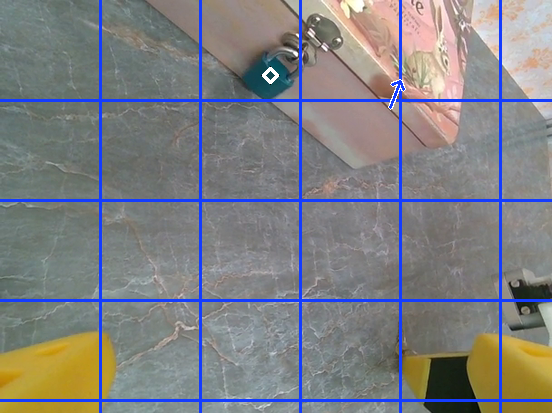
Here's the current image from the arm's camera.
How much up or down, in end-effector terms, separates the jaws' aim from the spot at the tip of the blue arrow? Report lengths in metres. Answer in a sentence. Nudge it 0.054 meters up.
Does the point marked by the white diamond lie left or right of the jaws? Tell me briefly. Left, as far as I can tell.
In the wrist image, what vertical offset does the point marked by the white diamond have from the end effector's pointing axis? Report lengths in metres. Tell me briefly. Approximately 0.056 meters up.
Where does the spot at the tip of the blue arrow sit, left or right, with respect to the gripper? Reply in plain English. Right for the spot at the tip of the blue arrow.
